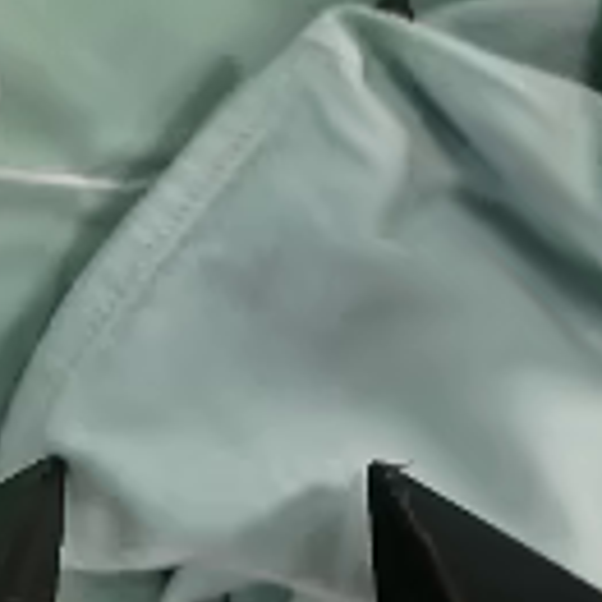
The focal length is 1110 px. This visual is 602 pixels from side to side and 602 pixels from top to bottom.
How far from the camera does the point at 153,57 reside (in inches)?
7.48

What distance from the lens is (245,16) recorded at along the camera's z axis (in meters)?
0.206

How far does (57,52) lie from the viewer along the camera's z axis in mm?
172

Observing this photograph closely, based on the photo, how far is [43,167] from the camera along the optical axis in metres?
0.177

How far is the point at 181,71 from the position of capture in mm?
196

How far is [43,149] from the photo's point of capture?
17.6cm

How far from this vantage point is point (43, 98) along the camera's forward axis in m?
0.173

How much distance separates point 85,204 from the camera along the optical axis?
18.8 cm
